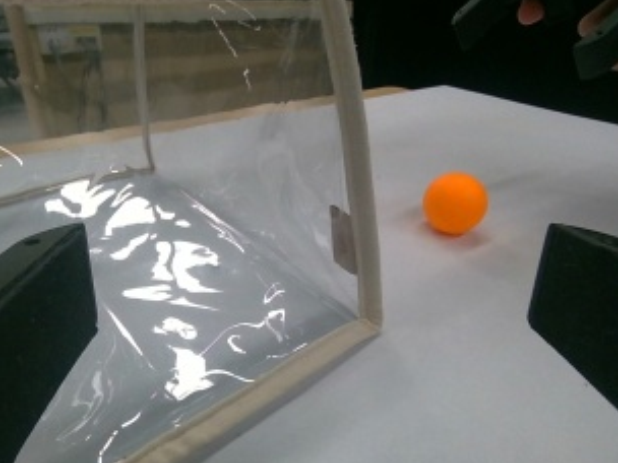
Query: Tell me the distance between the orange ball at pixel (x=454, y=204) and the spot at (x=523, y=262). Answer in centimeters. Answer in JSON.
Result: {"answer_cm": 5.4}
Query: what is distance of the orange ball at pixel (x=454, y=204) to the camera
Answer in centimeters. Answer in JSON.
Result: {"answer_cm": 28.8}
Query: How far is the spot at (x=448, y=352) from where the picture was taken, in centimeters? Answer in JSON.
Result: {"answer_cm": 21.0}
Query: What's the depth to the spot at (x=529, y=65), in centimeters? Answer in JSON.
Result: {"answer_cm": 98.9}
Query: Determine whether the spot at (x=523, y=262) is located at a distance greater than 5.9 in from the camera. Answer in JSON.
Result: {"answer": true}
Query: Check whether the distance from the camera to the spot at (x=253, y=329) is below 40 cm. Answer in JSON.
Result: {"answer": true}
